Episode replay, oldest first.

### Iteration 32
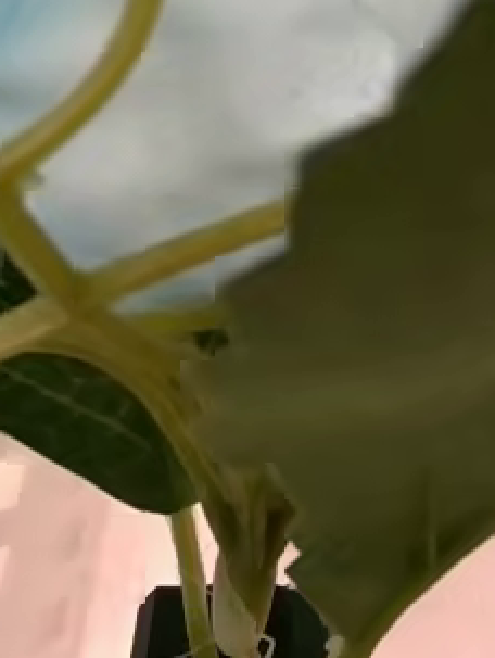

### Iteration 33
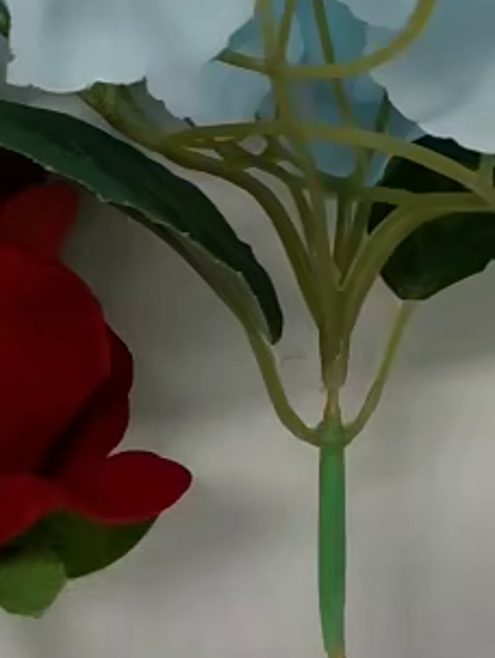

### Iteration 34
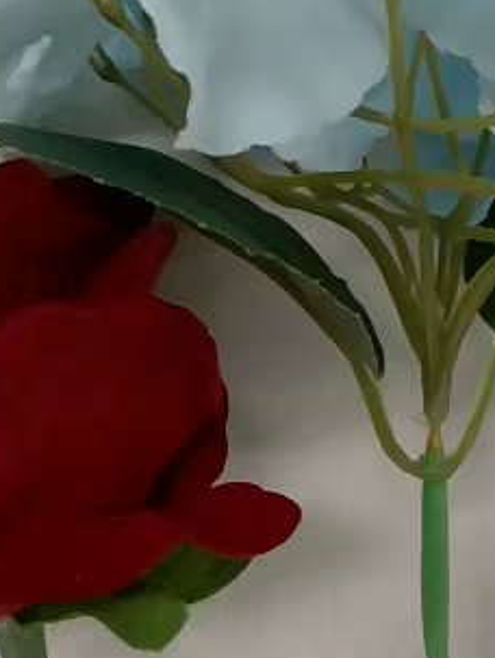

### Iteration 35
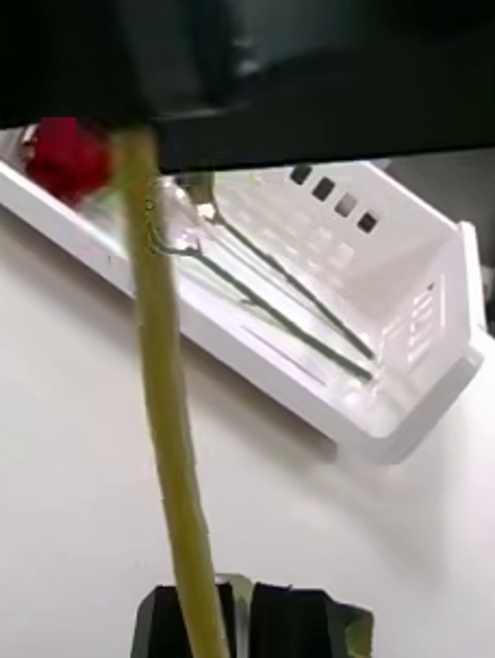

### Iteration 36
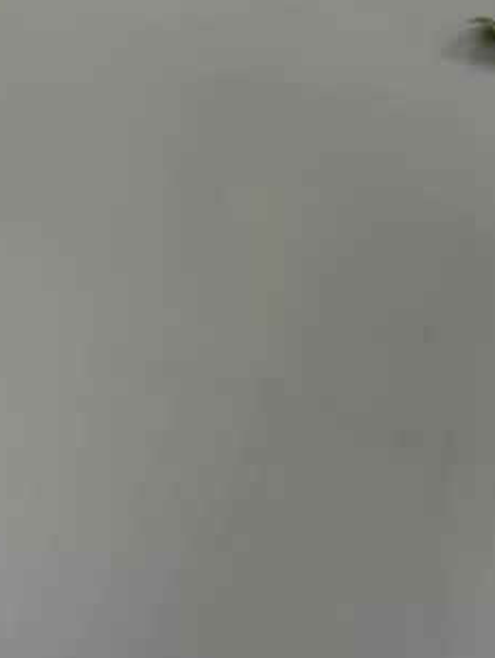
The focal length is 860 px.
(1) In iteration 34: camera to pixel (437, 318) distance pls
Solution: The camera is separated from pixel (437, 318) by 13.3 centimeters.
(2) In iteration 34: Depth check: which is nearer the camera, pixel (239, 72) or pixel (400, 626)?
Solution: In the comparison between pixel (239, 72) and pixel (400, 626), the closer to the camera is pixel (239, 72).
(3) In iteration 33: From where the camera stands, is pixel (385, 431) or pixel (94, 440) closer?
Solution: Comparing pixel (385, 431) and pixel (94, 440), the smaller distance from the camera belongs to pixel (94, 440).
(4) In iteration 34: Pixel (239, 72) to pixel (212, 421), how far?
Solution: The estimated distance from pixel (212, 421) to pixel (239, 72) is 7.3 centimeters.
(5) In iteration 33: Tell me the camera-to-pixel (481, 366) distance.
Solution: Pixel (481, 366) sits 17.1 centimeters from the camera.
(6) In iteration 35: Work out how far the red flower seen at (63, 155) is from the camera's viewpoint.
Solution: From the lens, the red flower seen at (63, 155) is about 58.7 centimeters away.
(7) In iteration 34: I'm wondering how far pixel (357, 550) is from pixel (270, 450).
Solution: A straight line from pixel (270, 450) to pixel (357, 550) would be 2.6 centimeters long.
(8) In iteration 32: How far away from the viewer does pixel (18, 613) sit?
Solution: Pixel (18, 613) sits 26.9 centimeters from the camera.
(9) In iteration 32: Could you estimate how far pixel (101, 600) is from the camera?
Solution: Pixel (101, 600) appears at a camera distance of 30.5 centimeters.
